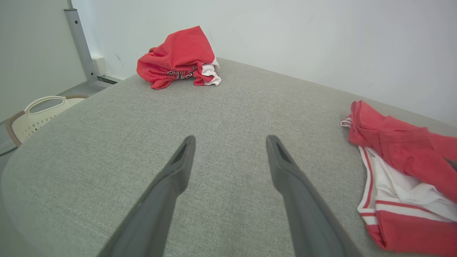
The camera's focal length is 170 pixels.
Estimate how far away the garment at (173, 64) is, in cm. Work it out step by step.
True size ≈ 14.8 cm
Edges: (138, 73), (213, 54)
Size in the image = √((213 − 138)² + (73 − 54)²) = 77 px
Depth = focal length × true size ÷ size in the image = 170 × 14.8 ÷ 77 = 32.7 cm
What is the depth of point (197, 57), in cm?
31.4
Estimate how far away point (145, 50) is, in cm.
73.6
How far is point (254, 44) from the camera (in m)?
0.60
